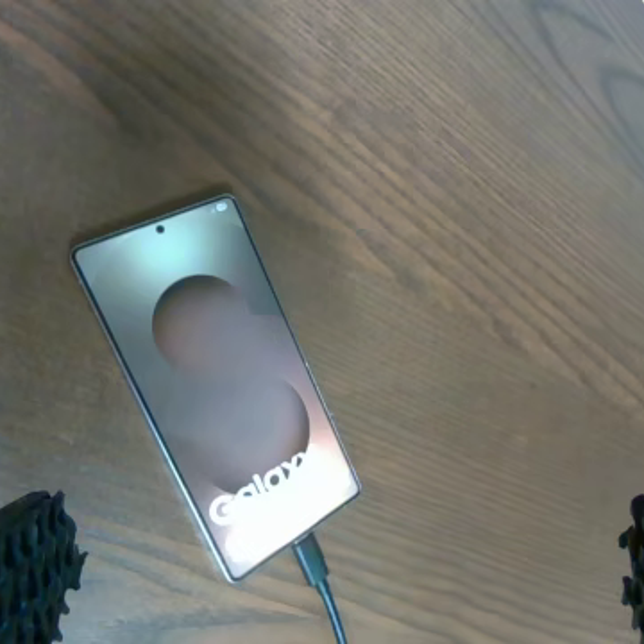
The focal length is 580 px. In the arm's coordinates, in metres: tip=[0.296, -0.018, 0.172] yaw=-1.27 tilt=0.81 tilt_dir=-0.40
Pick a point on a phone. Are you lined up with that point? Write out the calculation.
Phone: pixel (170, 274)
Spot straight below the gripper: (115, 446)
Offset right in the image ≈ 0.016 m
Offset up in the image ≈ 0.073 m
Image right, in the arm's axes = (cos(yaw), sin(yaw)) = (cos(-1.27), sin(-1.27)) = (0.296, -0.955)
Image up, in the arm's axes = (-sin(yaw), cos(yaw)) = (0.955, 0.296)
Move = offset right * image right + offset up * image up = 0.016 * (0.296, -0.955) + 0.073 * (0.955, 0.296) = (0.074, 0.006) m
New position = tip + move = (0.296, -0.018) + (0.074, 0.006) = (0.370, -0.012) m
Distance to move = sqrt(0.074^2 + 0.006^2) = 0.074 m
Lined up (within 0.02 m)? 0.074 >= 0.02, so no
